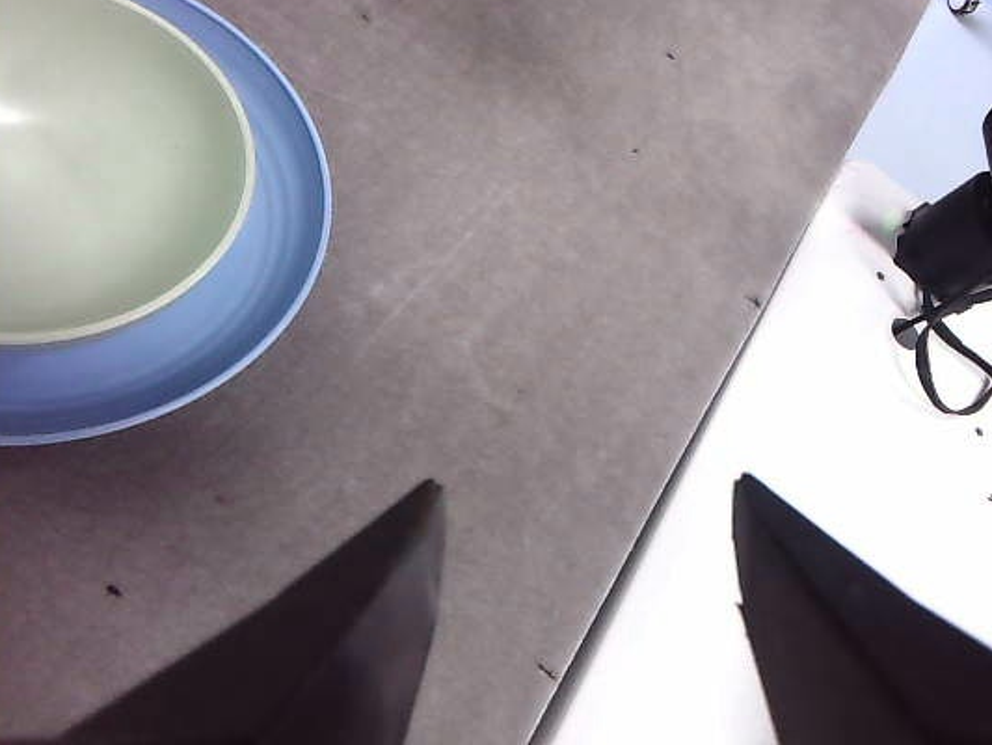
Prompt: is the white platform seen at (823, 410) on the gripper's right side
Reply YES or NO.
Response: YES.

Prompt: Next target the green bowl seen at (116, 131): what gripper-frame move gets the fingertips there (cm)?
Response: 19.0 centimeters to the left, 1.5 centimeters up and 23.6 centimeters forward from the fingertips.

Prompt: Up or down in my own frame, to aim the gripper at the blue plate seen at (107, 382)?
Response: In the gripper's frame, pointing straight at the blue plate seen at (107, 382) requires the gripper to move down.

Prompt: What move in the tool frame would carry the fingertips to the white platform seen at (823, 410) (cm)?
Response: The hand-frame displacement from the fingertips to the white platform seen at (823, 410) is 12.3 centimeters to the right, 14.2 centimeters down and 29.6 centimeters forward.

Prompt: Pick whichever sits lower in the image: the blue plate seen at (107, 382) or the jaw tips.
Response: In the image, the jaw tips appear lower than the blue plate seen at (107, 382).

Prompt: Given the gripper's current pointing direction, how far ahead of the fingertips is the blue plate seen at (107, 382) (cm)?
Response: About 15.5 centimeters along the axis.

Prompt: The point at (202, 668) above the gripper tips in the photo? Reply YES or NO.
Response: NO.

